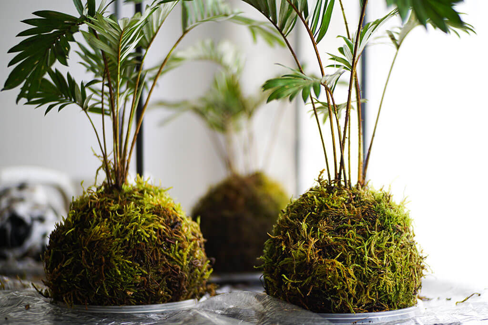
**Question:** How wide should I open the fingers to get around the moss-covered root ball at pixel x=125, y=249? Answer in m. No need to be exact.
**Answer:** 0.13

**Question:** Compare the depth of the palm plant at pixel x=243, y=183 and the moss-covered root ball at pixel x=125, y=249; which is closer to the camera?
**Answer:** moss-covered root ball

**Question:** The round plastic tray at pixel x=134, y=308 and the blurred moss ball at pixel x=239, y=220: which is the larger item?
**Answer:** blurred moss ball

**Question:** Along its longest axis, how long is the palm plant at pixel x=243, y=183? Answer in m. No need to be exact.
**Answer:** 0.32

